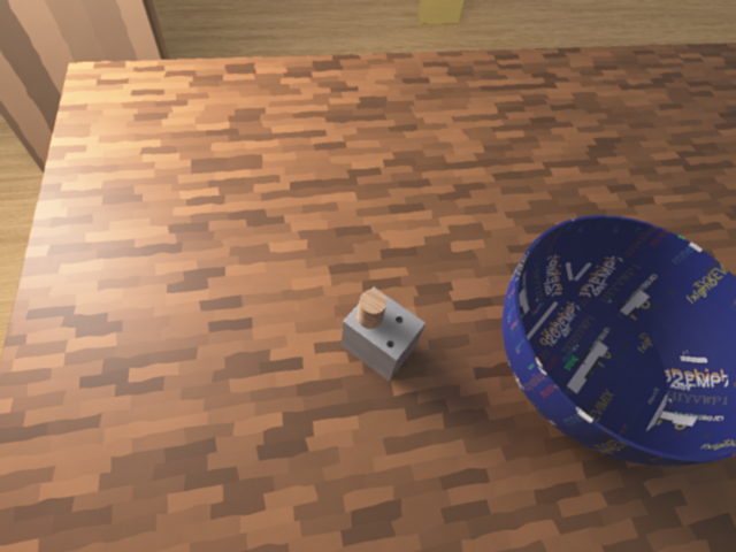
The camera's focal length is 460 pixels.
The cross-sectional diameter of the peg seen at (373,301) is 26mm.
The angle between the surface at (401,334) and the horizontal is 0°.
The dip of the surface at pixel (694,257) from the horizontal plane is 88°.
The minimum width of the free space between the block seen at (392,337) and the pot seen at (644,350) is 79mm.
